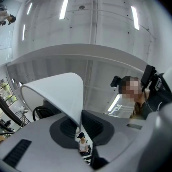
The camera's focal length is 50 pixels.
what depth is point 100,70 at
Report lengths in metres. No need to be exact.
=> 2.20
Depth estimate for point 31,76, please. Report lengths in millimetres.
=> 2767
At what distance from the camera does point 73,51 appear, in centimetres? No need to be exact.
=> 87
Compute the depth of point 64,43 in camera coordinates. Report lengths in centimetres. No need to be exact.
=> 187
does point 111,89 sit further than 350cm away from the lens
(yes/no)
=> no
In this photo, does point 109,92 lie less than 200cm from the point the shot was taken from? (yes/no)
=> no
